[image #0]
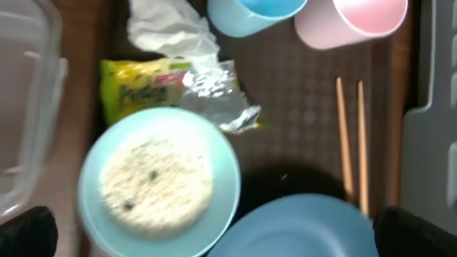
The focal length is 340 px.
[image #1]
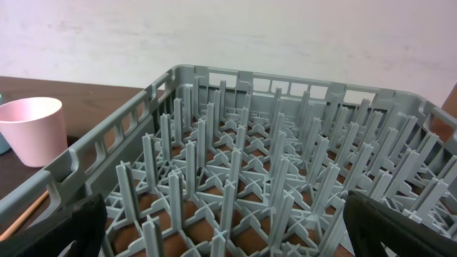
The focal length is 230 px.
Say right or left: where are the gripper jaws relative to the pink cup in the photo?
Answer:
right
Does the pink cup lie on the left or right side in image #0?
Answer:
right
